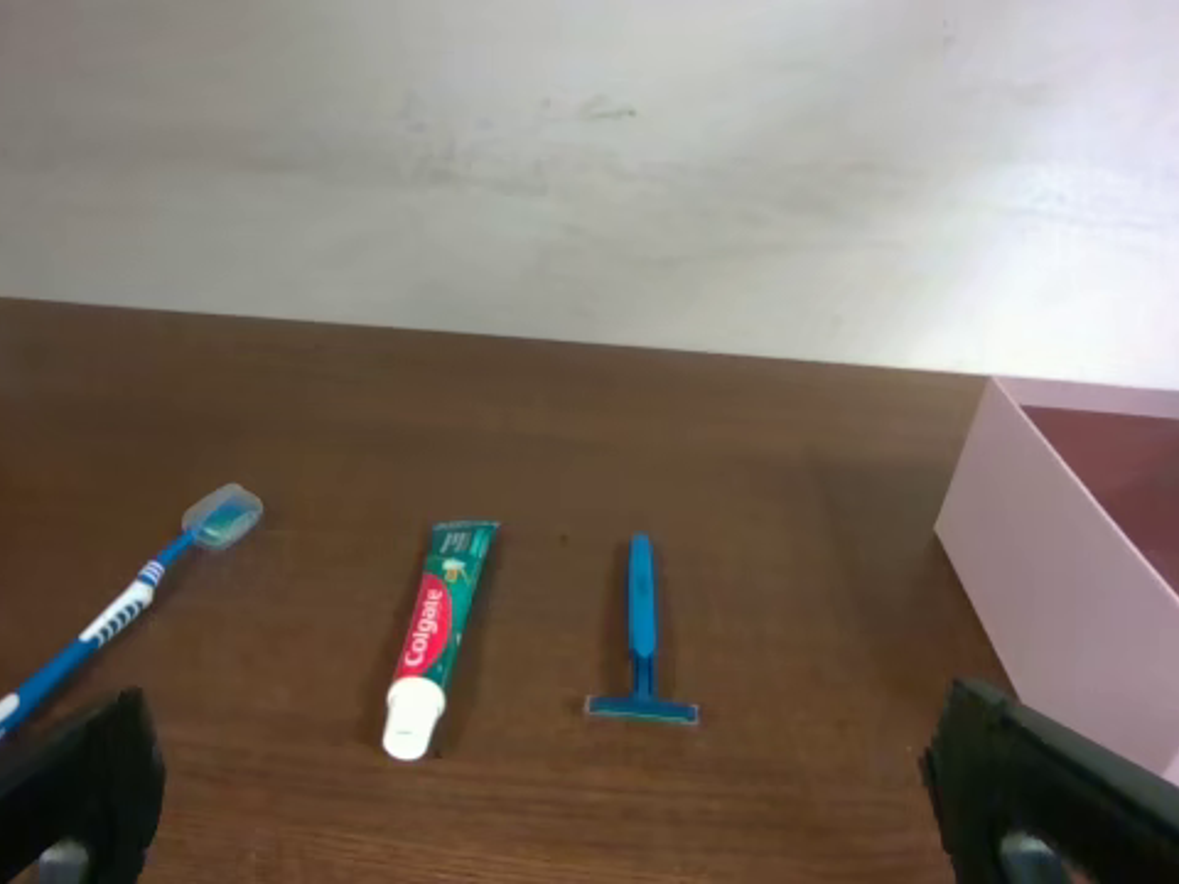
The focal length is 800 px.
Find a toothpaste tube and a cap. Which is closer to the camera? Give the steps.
Toothpaste tube: at (460, 538), depth ≈ 38.0 cm
Cap: at (416, 701), depth ≈ 28.6 cm
Depths: 28.6 < 38.0
Answer: cap
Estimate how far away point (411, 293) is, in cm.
62.4
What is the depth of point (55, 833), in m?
0.075
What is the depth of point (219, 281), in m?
0.633
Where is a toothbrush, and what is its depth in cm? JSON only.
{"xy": [224, 514], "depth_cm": 39.1}
